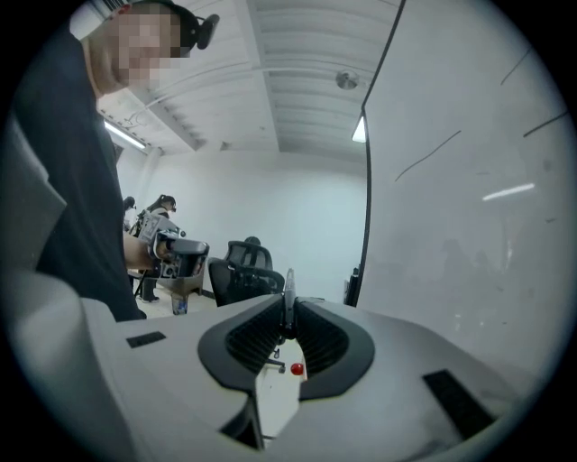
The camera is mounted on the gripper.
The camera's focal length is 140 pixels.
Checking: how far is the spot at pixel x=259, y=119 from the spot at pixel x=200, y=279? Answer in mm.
2698 millimeters or so.

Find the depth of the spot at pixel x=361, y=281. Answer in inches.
It's roughly 11.4 inches from the lens.

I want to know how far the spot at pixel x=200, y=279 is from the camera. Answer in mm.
Somewhere near 2026 millimeters.

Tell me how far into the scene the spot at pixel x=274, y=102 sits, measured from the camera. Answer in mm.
Maybe 1325 millimeters.

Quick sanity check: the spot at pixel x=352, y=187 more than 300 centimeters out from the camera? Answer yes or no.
no

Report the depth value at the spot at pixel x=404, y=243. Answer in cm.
Its depth is about 16.5 centimeters.

